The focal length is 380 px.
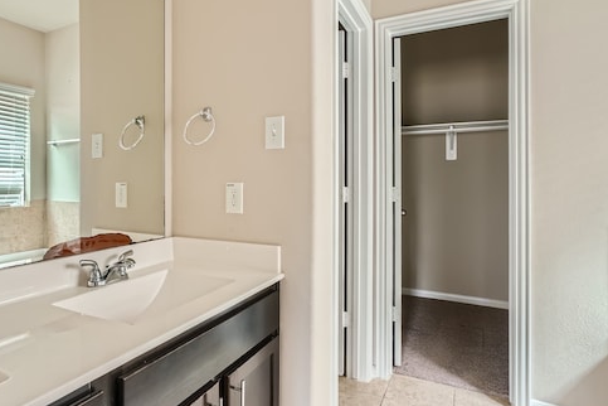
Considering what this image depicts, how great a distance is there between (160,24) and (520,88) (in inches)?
69.9

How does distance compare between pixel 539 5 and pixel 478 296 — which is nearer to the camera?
pixel 539 5

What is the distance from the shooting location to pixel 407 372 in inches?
95.8

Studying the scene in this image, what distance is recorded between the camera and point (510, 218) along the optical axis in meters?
2.07

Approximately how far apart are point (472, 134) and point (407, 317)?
5.68 ft

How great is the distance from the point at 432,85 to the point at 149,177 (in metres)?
2.99

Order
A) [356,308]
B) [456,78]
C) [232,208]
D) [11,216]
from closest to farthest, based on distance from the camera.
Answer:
[11,216], [232,208], [356,308], [456,78]

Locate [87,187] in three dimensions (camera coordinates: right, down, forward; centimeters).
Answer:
(-78, -6, 128)

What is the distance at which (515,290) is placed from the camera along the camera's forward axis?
2055 millimetres

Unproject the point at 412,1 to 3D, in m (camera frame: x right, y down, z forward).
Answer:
(0.61, -1.16, 2.17)

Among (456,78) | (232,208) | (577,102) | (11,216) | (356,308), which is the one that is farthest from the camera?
(456,78)

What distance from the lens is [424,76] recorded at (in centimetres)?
365

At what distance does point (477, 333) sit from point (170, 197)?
2560mm

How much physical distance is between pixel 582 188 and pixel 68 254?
88.1 inches

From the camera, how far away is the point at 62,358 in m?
0.69

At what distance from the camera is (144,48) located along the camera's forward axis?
1.49 m

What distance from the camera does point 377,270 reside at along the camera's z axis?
7.54 ft

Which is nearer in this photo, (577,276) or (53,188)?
(53,188)

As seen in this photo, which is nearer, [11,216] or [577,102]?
[11,216]

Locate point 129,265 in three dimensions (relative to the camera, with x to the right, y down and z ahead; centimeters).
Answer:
(-62, 22, 128)

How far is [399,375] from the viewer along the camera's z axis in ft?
7.89

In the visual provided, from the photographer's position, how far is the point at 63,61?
3.85 ft

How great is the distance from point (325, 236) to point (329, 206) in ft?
0.41
